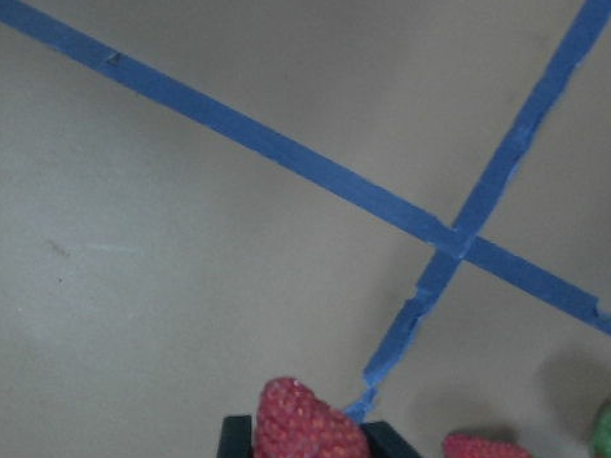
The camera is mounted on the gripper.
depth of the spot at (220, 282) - 22 cm
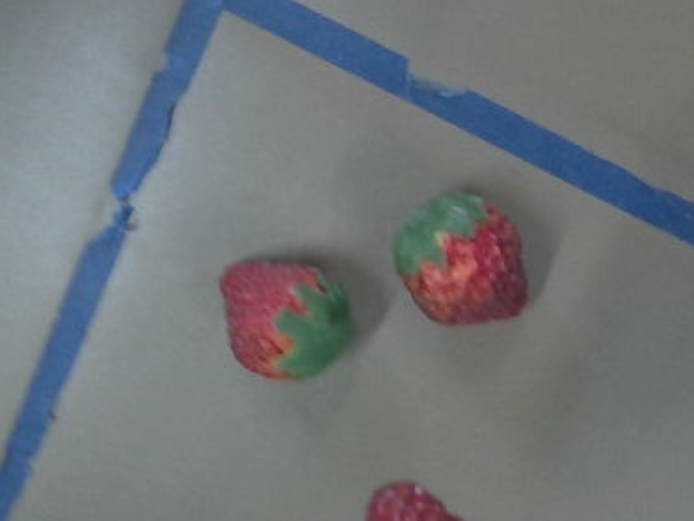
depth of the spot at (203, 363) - 25 cm
